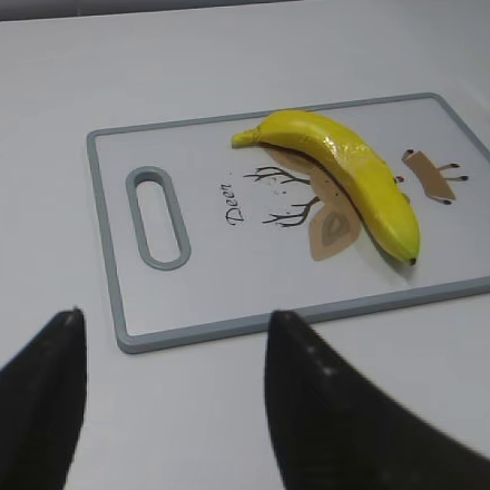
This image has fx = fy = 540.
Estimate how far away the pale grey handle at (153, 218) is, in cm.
45.2
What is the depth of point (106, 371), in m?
0.37
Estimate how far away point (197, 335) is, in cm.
38.3
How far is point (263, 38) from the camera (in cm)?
64.4
